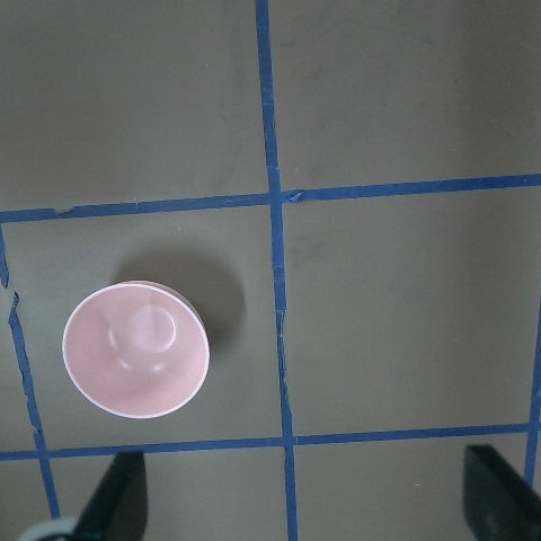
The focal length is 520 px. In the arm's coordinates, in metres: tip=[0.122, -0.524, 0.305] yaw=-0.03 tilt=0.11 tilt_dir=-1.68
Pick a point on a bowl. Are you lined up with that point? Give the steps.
Bowl: pixel (136, 349)
Where the gripper would land: (281, 262)
Error right in the picture ≈ -0.134 m
Error up in the picture ≈ -0.079 m
Picture right, in the arm's axes = (cos(yaw), sin(yaw)) = (cos(-0.03), sin(-0.03)) = (1.000, -0.030)
Picture up, in the arm's axes = (-sin(yaw), cos(yaw)) = (0.030, 1.000)
Move = error right · picture right + error up · picture up = -0.134 · (1.000, -0.030) + (-0.079) · (0.030, 1.000) = (-0.136, -0.075) m
Goal = tip + move = (0.122, -0.524) + (-0.136, -0.075) = (-0.014, -0.599) m
Distance to move = √((-0.136)² + (-0.075)²) = 0.155 m
Lined up (within 0.02 m)? 0.155 ≥ 0.02, so no
